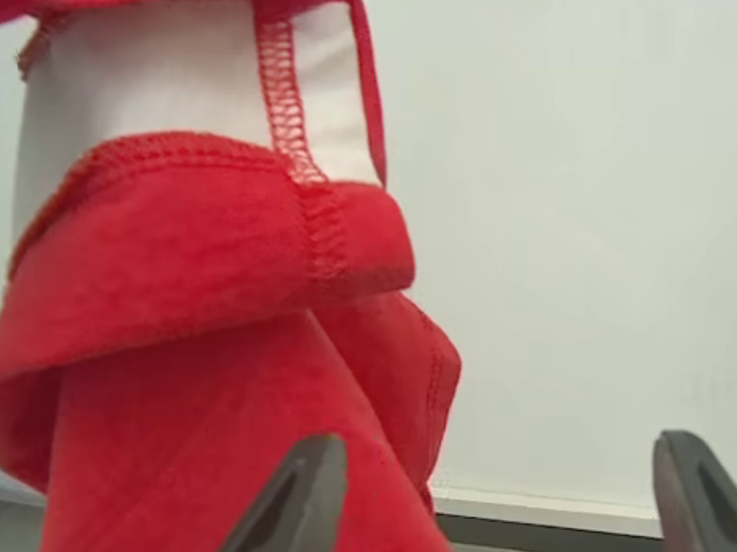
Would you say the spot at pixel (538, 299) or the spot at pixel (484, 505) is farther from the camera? spot at pixel (484, 505)
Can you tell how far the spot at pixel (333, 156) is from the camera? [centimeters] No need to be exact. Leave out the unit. 15
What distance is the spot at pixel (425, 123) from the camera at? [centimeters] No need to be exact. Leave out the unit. 63
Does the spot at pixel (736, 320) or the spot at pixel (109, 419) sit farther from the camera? spot at pixel (736, 320)
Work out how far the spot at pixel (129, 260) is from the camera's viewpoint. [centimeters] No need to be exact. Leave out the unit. 14
